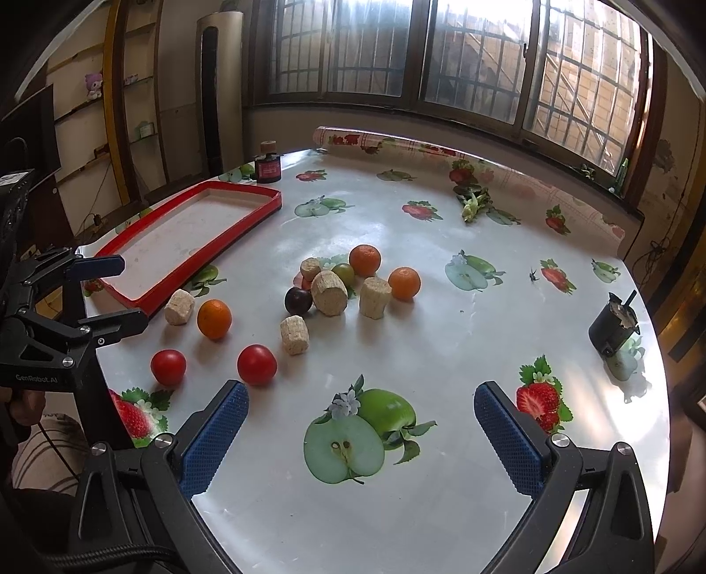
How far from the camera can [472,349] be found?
9.85 inches

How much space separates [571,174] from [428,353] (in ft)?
4.310

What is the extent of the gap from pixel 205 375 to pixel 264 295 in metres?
0.109

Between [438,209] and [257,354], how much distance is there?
1.373 ft

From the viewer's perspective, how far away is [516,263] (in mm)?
373

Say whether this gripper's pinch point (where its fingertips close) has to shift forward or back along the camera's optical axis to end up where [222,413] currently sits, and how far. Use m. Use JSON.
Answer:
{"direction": "back", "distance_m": 0.046}

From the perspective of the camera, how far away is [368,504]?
0.486ft

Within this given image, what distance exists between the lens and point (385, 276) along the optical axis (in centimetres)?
31.9

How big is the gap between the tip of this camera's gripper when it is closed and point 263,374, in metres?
0.102

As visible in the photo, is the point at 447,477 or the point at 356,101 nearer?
the point at 447,477

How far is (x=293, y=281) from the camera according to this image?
300 millimetres

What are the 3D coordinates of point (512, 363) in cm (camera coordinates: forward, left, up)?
(24.0, -15.5, -6.0)

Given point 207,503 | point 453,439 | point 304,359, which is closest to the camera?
point 207,503

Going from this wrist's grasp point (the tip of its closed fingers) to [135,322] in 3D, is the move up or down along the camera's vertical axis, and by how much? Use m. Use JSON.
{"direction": "up", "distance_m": 0.025}

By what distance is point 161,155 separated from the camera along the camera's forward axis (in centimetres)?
141.9

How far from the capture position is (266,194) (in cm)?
42.7

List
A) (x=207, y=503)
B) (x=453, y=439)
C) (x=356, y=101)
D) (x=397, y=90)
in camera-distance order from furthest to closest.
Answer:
(x=356, y=101), (x=397, y=90), (x=453, y=439), (x=207, y=503)

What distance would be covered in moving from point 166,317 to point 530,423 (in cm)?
30.7

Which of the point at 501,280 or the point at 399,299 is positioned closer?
the point at 399,299

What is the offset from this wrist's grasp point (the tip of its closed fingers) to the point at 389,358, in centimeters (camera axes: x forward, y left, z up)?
(10.8, -2.5, -1.2)

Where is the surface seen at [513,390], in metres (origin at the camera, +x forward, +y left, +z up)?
(0.218, -0.144, -0.081)

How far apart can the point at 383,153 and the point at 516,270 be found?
1.611 ft

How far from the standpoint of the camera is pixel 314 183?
528 millimetres

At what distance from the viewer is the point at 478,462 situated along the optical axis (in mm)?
171

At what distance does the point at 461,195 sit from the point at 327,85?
63.58 inches

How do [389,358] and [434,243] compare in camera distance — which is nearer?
[389,358]

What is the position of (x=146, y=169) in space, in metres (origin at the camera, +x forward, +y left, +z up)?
(1.401, 1.640, 1.033)
